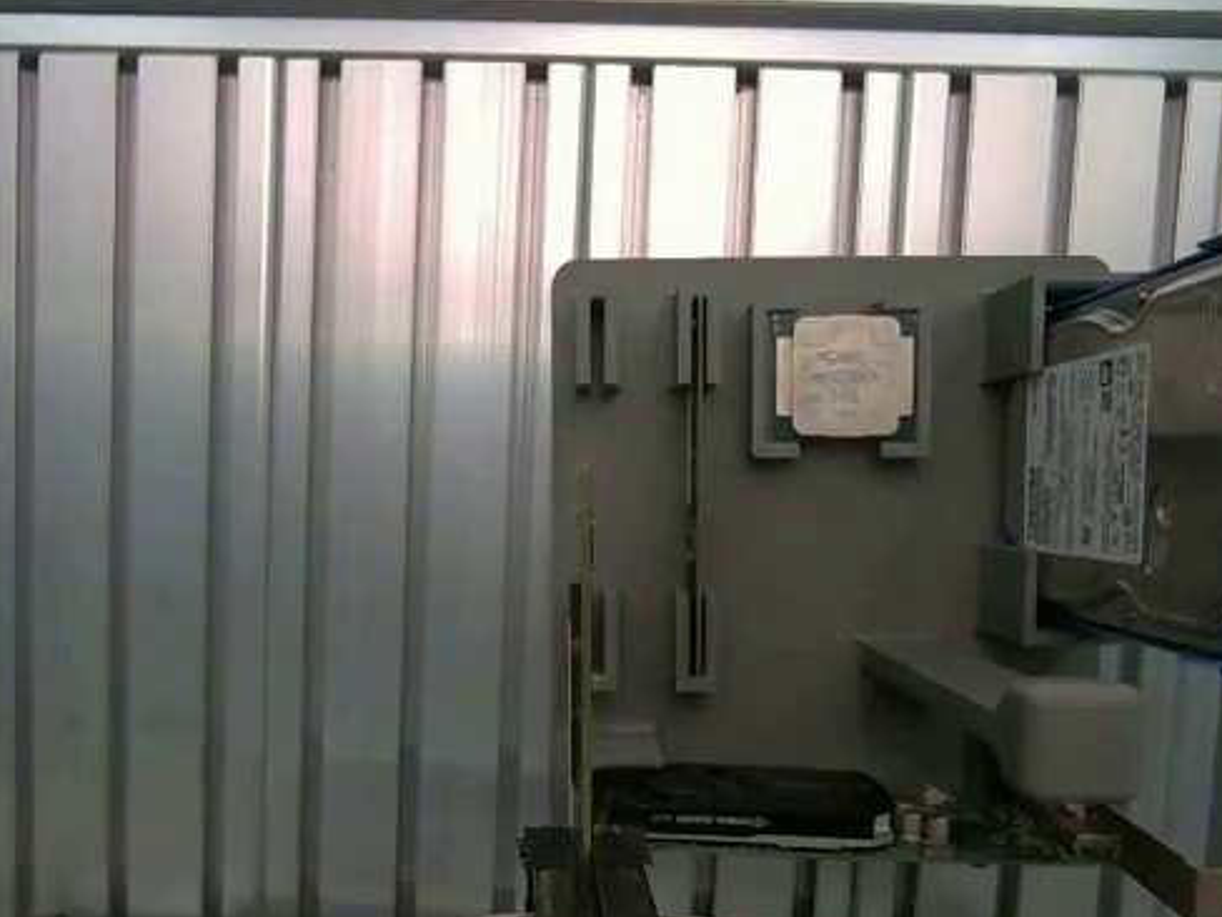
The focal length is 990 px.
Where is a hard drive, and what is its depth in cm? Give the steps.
Location: (1173, 429)
Endpoints: (1171, 269), (1171, 642)
Span in pixels = 642 - 269 = 373 px
Actual span: about 10.1 cm
Distance = focal length * actual span / span in pixels = 990 * 10.1 / 373 = 26.8 cm
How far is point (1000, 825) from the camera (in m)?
0.324
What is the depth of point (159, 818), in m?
0.394
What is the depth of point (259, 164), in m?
0.378
